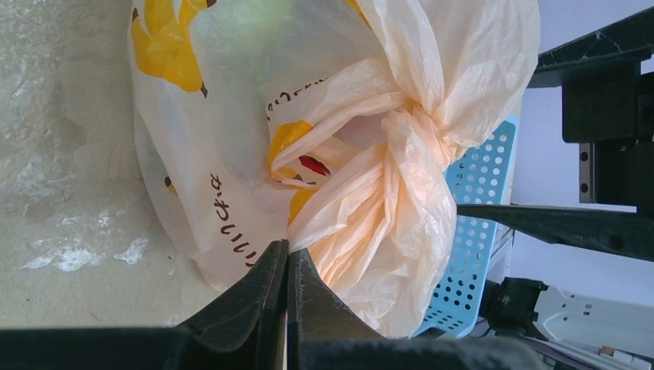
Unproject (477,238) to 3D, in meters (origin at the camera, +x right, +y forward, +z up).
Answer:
(0.209, 0.569, -0.074)

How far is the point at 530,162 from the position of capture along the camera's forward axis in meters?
0.85

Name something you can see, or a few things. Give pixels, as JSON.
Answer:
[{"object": "light-green fruit", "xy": [261, 1]}]

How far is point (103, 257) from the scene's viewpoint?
0.24 meters

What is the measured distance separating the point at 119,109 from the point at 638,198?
0.30m

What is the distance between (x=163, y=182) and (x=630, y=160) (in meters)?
0.28

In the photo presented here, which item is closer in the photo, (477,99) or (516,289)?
(477,99)

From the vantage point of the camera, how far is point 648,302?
2.607 feet

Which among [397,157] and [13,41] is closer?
[397,157]

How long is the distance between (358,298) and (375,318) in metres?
0.01

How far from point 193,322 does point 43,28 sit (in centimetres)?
19.9

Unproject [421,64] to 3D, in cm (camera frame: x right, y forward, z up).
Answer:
(3.6, 15.6, 4.6)

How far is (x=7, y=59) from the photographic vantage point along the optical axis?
0.617 ft

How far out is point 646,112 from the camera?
225mm

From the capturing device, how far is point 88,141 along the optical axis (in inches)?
8.78

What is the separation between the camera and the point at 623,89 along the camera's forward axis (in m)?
0.23

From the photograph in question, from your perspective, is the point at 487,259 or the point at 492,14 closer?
the point at 492,14

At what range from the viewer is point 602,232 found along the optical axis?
208 millimetres
